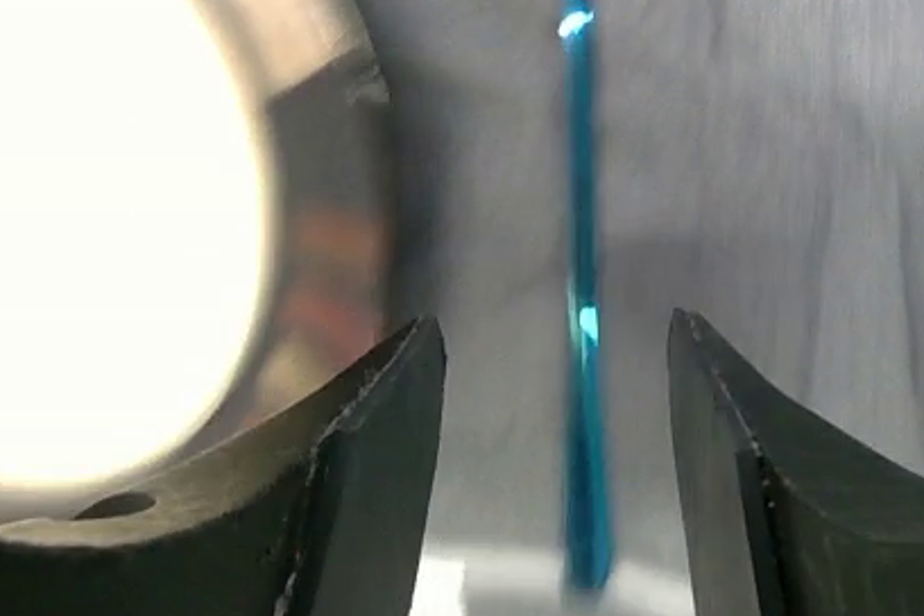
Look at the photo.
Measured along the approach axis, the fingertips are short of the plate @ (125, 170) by 5.7 centimeters.
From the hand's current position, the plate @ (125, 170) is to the left.
